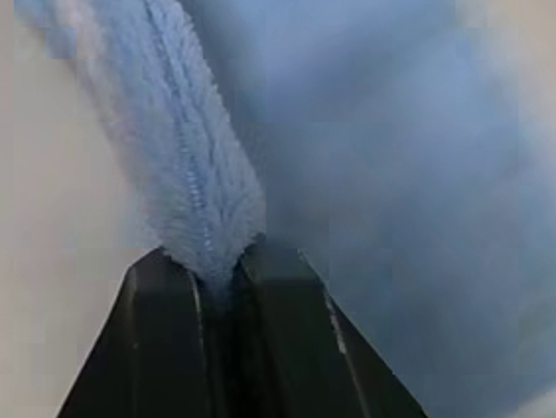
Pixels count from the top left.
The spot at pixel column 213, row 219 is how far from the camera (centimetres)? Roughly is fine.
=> 8 centimetres
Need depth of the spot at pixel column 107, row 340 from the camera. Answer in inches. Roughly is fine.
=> 3 inches
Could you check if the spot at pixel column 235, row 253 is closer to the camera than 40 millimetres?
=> no
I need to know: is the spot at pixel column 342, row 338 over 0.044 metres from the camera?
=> yes
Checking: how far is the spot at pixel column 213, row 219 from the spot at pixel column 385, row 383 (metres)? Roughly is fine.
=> 0.02 metres
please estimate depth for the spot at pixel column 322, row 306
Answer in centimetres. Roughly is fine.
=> 8 centimetres
